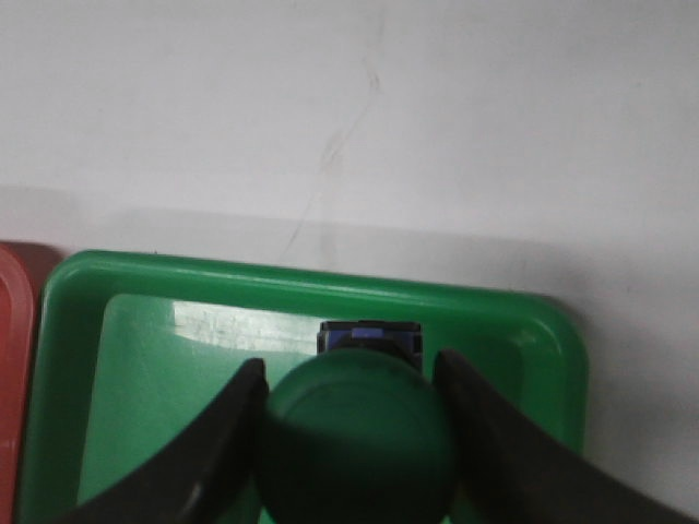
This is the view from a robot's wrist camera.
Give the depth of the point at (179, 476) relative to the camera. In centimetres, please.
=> 7.2 centimetres
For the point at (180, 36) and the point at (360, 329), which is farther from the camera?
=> the point at (180, 36)
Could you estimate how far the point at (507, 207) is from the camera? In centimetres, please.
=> 25.2 centimetres
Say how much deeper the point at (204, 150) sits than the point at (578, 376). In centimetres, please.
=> 6.4 centimetres
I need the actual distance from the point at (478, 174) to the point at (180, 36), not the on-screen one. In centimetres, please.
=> 17.5 centimetres
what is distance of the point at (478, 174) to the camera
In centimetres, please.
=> 25.6 centimetres
